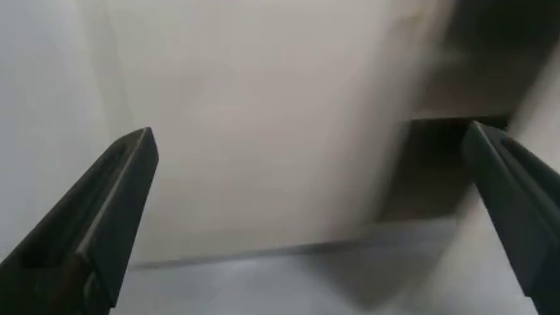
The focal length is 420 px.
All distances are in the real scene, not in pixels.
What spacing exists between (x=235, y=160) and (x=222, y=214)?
0.119 metres

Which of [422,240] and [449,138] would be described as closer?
[449,138]

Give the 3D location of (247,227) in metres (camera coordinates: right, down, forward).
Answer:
(-0.054, 0.115, 0.695)

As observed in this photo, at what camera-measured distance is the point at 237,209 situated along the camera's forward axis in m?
0.655

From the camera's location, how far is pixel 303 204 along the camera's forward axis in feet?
2.221

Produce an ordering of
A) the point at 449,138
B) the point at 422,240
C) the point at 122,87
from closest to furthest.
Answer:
the point at 122,87, the point at 449,138, the point at 422,240

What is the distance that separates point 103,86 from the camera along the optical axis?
0.454 m

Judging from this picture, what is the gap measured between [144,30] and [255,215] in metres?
0.352

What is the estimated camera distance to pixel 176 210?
2.062 ft

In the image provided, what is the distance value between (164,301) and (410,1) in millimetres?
639

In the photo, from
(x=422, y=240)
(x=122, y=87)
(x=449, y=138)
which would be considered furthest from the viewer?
(x=422, y=240)

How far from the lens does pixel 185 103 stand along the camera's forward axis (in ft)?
1.610

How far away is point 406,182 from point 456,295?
302mm

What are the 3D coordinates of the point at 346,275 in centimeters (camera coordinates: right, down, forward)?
(13.2, 23.7, 84.3)

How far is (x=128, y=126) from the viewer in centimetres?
50.0

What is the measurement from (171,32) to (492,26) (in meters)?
0.373

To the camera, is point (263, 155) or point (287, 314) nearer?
point (263, 155)

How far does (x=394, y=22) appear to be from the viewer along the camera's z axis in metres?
0.467

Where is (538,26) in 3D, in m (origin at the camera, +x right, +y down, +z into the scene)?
(0.319, -0.162, 0.517)

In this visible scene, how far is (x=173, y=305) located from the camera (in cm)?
76.5

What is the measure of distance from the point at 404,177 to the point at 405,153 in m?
0.062

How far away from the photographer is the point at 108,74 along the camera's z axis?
444 mm
